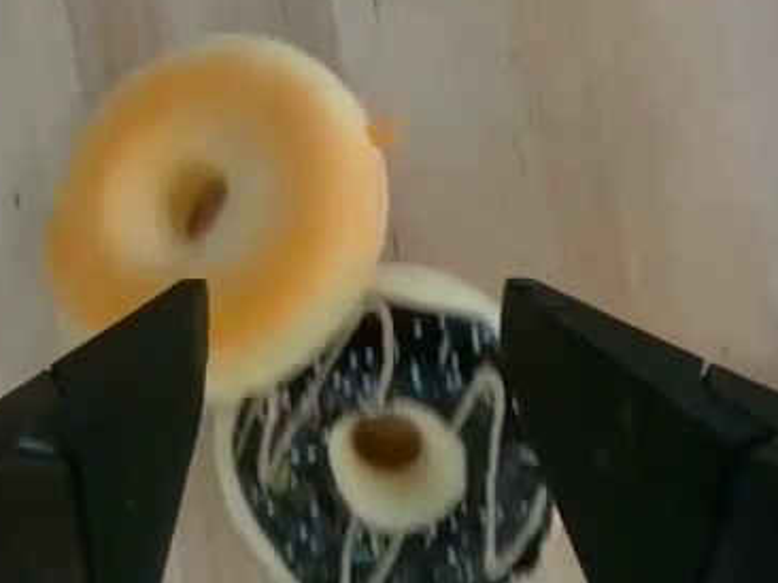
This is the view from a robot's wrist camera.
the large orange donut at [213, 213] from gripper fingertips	2 in.
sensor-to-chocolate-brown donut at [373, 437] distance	6 in.
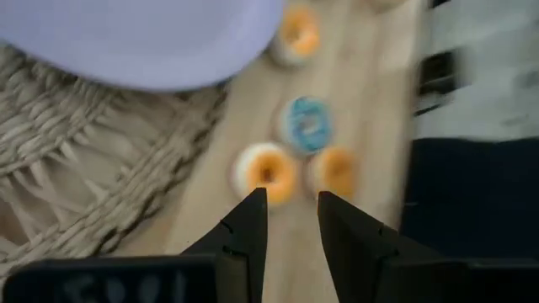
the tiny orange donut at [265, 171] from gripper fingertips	4 in.
